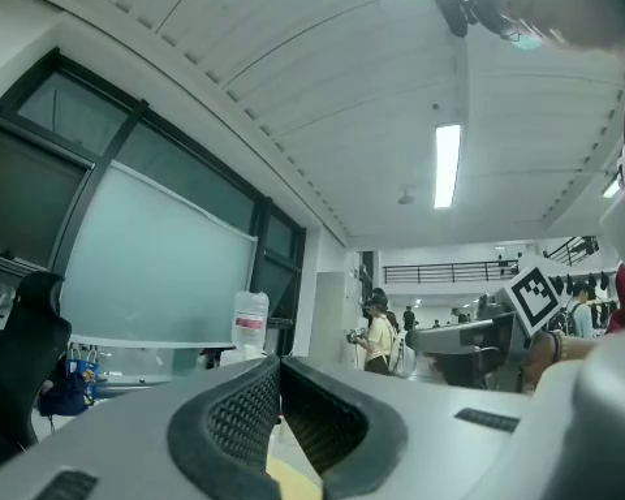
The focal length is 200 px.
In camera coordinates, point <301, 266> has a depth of 2.95 meters.
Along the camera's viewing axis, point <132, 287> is 1.01 meters out.
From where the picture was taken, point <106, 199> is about 0.87 meters away.
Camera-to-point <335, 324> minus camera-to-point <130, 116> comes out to 1.46 meters.
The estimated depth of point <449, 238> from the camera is 3.27 meters.
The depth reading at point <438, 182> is 1.80 meters.
